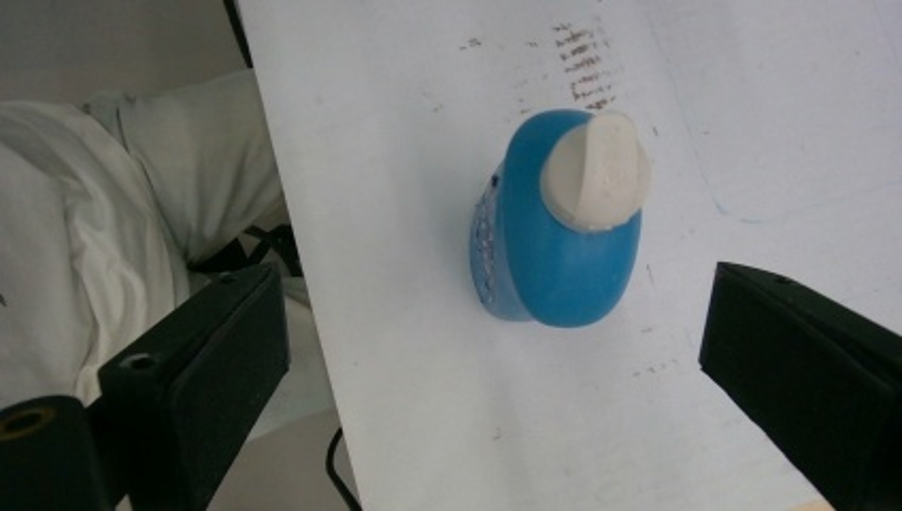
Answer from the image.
Question: How wide do my fingers need to spread to hold the white cap in centimetres? No need to be exact. Return JSON.
Answer: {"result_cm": 3}

Question: What is the distance between the camera and the white cap in centimetres? No need to be exact. Return JSON.
Answer: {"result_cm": 13}

Question: In the actual world, the bottle @ (x=556, y=228) is how far from the white cap @ (x=596, y=173) in centimetres? No need to be exact. Return JSON.
Answer: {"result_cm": 3}

